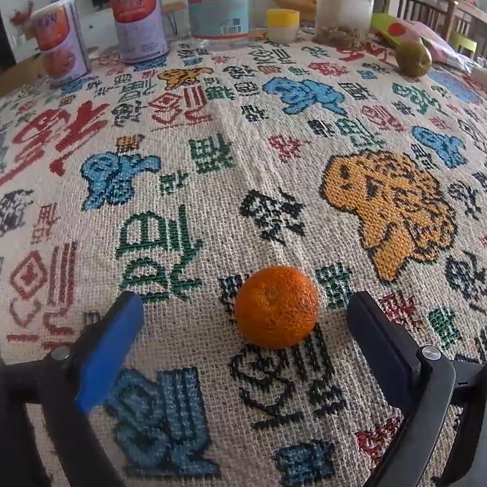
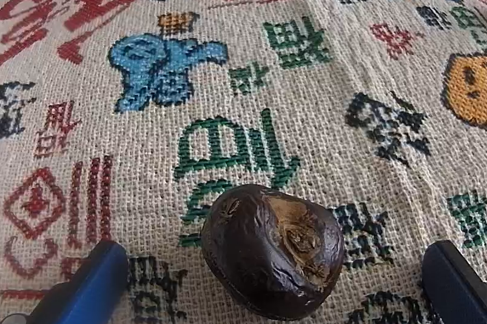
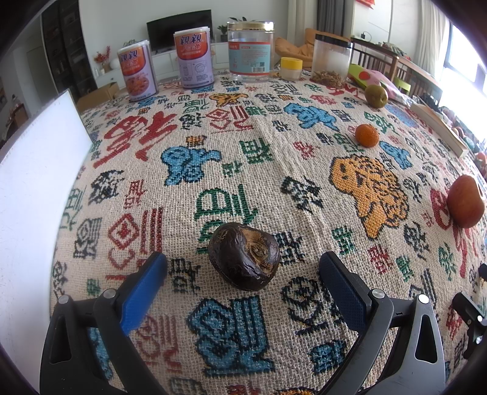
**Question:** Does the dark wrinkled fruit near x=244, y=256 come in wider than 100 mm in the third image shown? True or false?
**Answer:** false

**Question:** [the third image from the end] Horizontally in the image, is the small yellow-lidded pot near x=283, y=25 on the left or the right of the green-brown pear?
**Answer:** left

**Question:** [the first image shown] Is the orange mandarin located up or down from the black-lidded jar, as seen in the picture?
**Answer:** down

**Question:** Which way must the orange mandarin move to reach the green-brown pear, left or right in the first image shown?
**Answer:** right

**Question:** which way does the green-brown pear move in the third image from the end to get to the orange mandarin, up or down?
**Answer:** down

